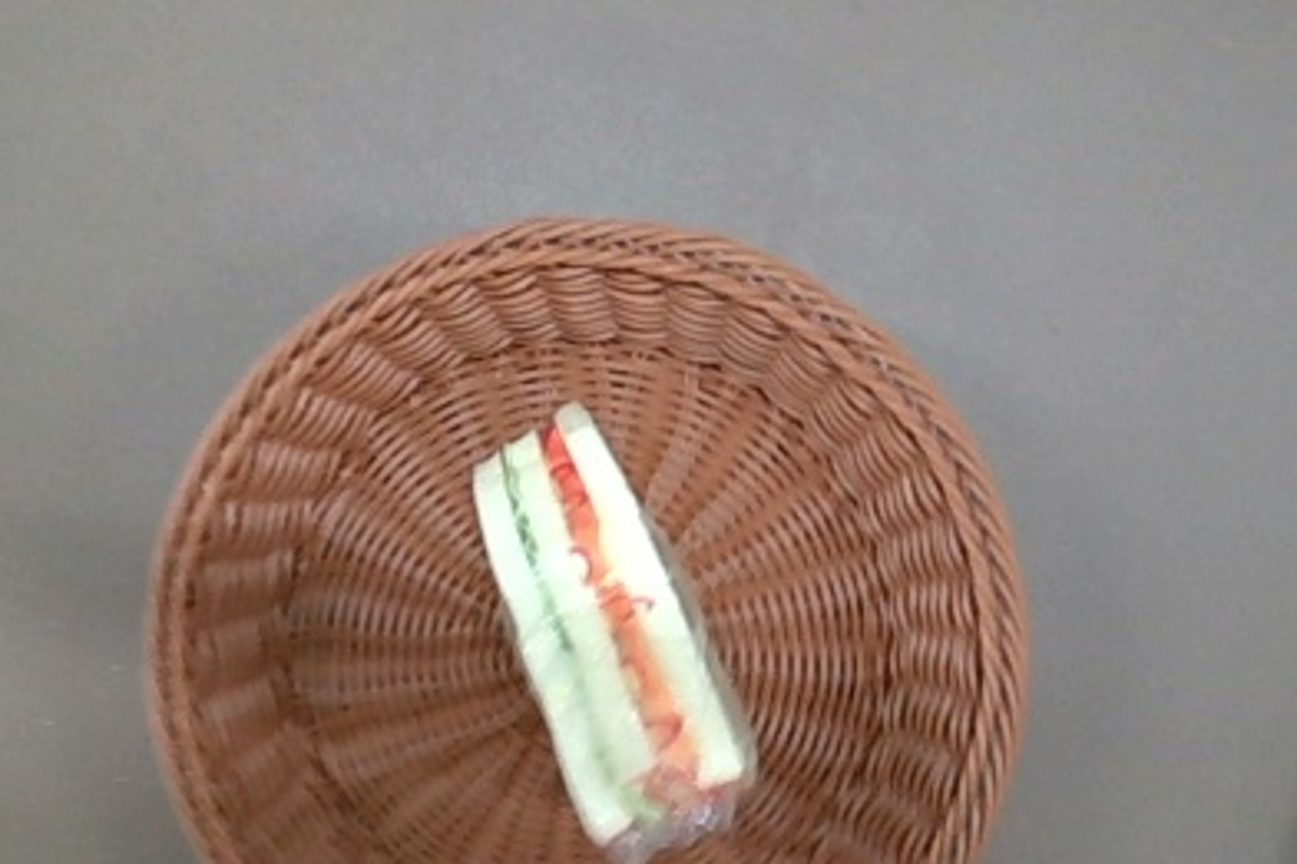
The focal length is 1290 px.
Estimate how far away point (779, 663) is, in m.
0.461
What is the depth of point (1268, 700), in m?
0.476
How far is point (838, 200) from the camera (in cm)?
45.7
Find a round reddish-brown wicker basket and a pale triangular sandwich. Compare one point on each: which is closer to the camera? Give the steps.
Round reddish-brown wicker basket: at (306, 792), depth ~ 47.1 cm
Pale triangular sandwich: at (603, 630), depth ~ 38.5 cm
Depths: 38.5 < 47.1
Answer: pale triangular sandwich
